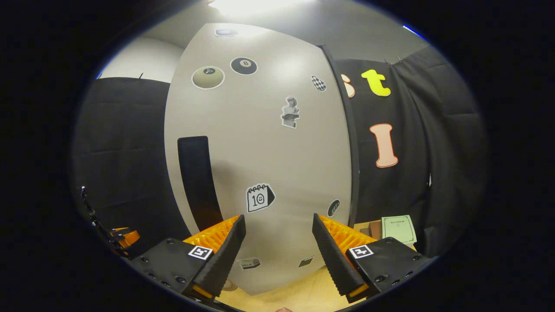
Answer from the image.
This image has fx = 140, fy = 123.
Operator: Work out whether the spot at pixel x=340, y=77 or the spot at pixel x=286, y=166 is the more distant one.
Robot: The spot at pixel x=340, y=77.
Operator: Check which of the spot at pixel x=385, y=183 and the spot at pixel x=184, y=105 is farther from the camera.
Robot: The spot at pixel x=385, y=183.
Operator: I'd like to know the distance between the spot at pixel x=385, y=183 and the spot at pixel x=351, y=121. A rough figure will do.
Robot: 638 millimeters.
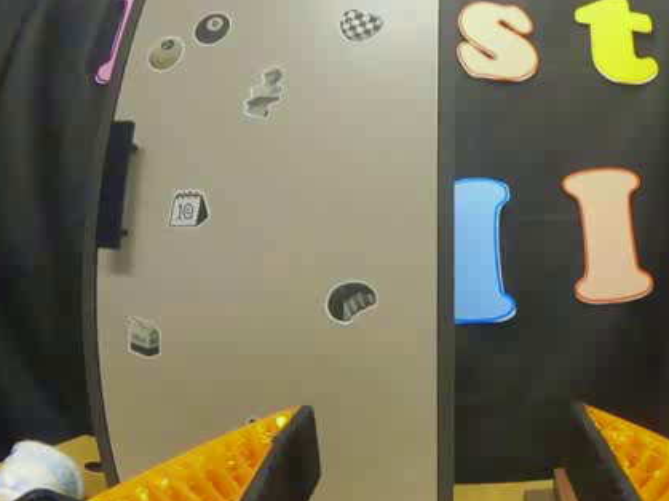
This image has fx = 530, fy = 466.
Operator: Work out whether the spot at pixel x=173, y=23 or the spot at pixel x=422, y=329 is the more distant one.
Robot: The spot at pixel x=173, y=23.
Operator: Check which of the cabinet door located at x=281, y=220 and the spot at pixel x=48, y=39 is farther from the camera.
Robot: The spot at pixel x=48, y=39.
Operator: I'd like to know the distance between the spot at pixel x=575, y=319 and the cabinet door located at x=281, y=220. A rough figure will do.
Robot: 766 millimeters.
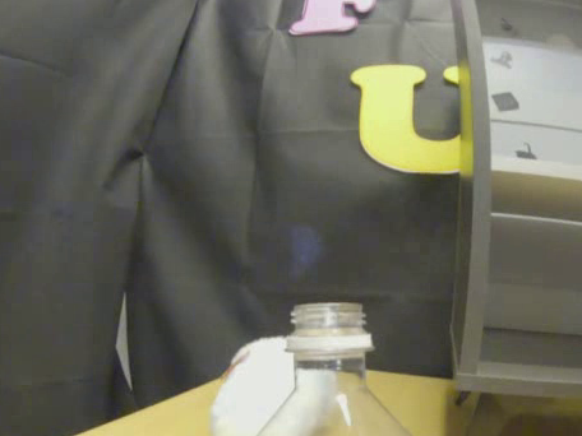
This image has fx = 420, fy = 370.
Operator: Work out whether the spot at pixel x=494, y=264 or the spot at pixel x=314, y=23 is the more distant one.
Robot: The spot at pixel x=314, y=23.
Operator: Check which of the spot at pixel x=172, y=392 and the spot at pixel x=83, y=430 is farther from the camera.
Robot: The spot at pixel x=172, y=392.
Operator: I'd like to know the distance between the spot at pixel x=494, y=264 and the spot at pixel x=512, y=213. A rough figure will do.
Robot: 92 millimeters.
